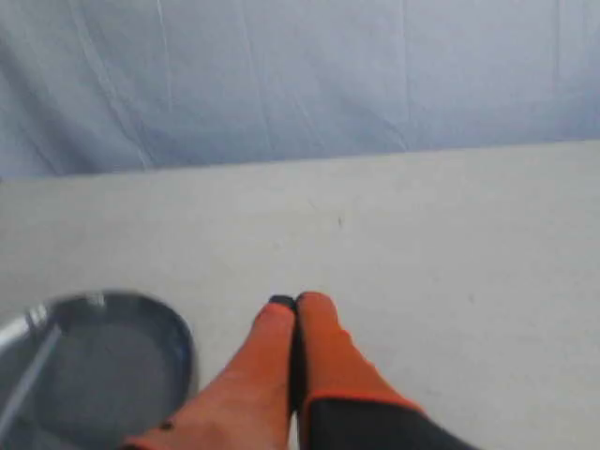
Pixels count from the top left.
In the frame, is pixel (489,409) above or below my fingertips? below
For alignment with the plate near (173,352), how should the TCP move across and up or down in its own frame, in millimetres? left: 102mm, then down: 181mm
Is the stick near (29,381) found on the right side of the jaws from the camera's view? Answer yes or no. no
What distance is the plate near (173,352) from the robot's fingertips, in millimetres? 305mm
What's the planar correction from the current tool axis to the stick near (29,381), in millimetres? left: 224mm, then down: 204mm
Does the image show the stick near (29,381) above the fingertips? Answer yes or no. no
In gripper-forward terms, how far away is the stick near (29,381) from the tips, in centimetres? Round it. 22cm
